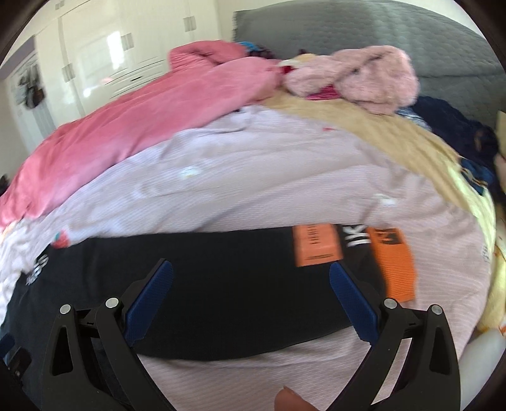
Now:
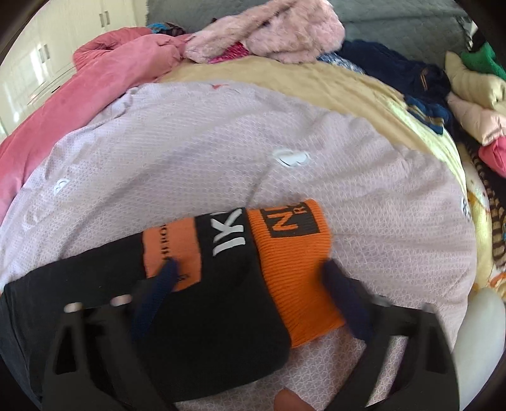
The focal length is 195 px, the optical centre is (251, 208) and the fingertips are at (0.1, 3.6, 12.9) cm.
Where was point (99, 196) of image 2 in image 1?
[250, 192]
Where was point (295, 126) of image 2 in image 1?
[387, 179]
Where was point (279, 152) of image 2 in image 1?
[379, 195]
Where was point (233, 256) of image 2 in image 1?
[362, 249]
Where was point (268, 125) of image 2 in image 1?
[372, 174]
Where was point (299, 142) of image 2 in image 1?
[390, 191]
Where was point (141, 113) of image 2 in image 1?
[268, 135]
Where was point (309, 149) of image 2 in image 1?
[395, 197]
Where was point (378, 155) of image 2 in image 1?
[433, 207]
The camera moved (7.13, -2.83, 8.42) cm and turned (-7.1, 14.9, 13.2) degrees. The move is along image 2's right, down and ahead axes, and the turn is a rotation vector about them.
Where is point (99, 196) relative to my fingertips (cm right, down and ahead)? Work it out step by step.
Match in image 1: (250, 192)
Lens distortion: too large to triangulate
Depth ≈ 14.5 cm
Right of the camera ≈ -14.7 cm
Down from the camera ≈ -1.1 cm
Offset = (right, down, depth) - fingertips = (-14.7, -1.1, 14.5) - (0.1, 3.6, 12.9) = (-14.8, -4.7, 1.6) cm
Is that point where the fingertips would close? no
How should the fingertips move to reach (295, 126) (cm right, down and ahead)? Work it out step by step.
Match in image 1: (387, 179)
Lens distortion: too large to triangulate
Depth ≈ 17.1 cm
Right of the camera ≈ 4.3 cm
Down from the camera ≈ -7.8 cm
Offset = (right, down, depth) - fingertips = (4.3, -7.8, 17.1) - (0.1, 3.6, 12.9) = (4.2, -11.4, 4.2) cm
Is that point where the fingertips would close? no
